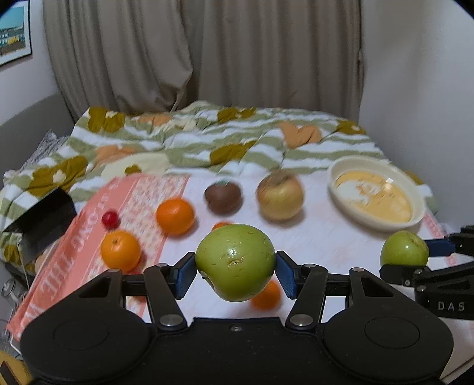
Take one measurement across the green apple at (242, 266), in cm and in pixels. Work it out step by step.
Physical span ≈ 4.9 cm
Endpoints: (213, 230), (262, 290)
Span in pixels = √((262 - 213)² + (290 - 230)²) = 77 px
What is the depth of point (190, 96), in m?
1.35
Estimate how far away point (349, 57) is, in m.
1.06
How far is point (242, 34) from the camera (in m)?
1.07
